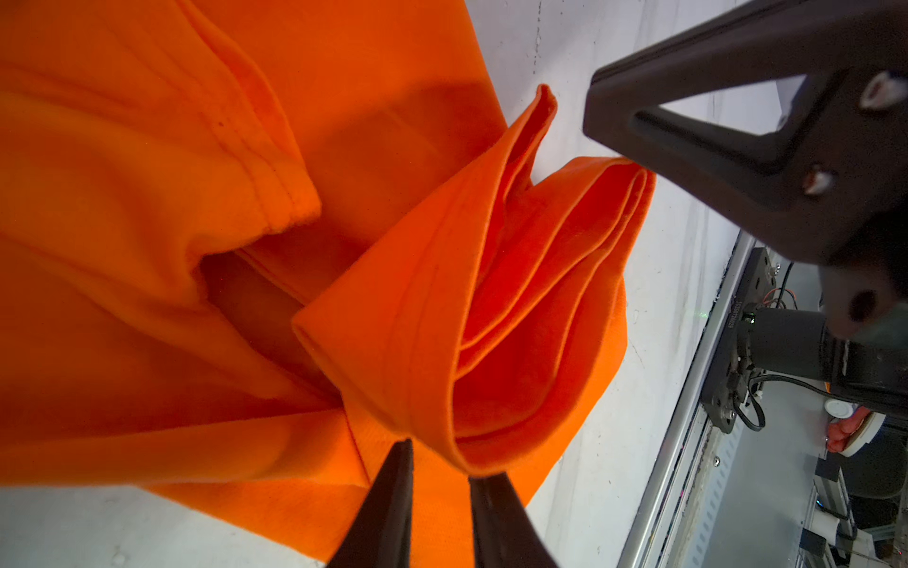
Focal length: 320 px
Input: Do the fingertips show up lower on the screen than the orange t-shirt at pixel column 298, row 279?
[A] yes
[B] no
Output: [A] yes
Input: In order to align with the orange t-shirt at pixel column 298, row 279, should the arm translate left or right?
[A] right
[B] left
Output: [B] left
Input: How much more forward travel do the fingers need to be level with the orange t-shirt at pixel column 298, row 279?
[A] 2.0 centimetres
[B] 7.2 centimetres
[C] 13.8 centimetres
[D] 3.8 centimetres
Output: [D] 3.8 centimetres
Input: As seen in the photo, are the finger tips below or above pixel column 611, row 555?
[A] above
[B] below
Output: [A] above
